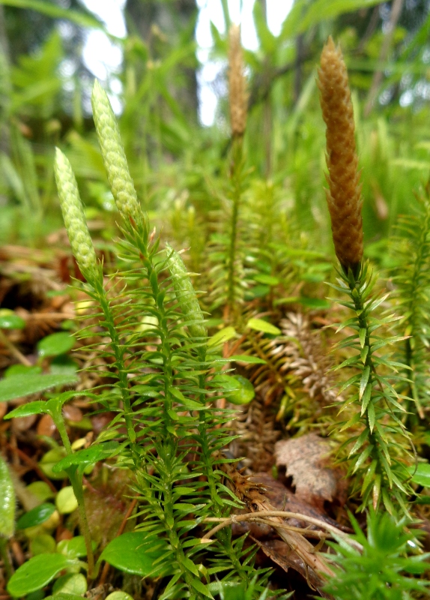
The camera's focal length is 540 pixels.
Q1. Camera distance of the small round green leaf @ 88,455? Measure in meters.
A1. About 0.072 m from the camera.

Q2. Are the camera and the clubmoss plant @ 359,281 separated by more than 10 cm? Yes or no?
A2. no

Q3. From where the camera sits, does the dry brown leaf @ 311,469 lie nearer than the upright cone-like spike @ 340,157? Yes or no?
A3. no

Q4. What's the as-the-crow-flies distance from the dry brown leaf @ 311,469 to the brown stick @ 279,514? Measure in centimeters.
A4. Somewhere around 2.0 cm.

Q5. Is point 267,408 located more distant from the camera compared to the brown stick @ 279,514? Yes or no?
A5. yes

